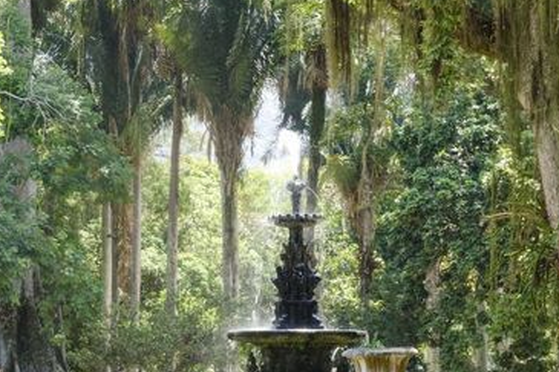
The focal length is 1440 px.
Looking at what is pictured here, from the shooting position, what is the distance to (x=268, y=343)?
2190 cm

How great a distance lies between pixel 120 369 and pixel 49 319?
229cm

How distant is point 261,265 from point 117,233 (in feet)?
73.9

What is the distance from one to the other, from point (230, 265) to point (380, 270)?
20.5ft

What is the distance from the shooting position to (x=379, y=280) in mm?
36052

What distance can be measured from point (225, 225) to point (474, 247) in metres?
11.2

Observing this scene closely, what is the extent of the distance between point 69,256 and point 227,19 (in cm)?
841

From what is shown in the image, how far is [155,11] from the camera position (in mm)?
41121

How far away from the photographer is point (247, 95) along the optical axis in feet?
133

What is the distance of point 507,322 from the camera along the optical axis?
2493 centimetres

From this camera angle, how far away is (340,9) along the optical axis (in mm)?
15112

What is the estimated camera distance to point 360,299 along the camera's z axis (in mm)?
39131

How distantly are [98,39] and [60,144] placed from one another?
9581 millimetres

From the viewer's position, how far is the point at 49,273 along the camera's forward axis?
1391 inches

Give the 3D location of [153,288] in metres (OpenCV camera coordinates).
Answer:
(-5.16, 4.22, 59.15)

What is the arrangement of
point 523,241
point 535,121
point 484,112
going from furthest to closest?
point 484,112 > point 523,241 > point 535,121

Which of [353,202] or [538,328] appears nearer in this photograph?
[538,328]

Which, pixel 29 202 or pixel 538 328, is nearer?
pixel 538 328

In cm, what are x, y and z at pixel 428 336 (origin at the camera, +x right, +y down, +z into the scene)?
(360, 364, 3514)

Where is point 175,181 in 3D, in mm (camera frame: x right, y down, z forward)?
(-3093, -139, 42877)

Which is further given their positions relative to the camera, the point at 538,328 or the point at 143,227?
the point at 143,227

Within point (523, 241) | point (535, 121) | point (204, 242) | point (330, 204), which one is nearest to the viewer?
point (535, 121)

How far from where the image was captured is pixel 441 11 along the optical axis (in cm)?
1440
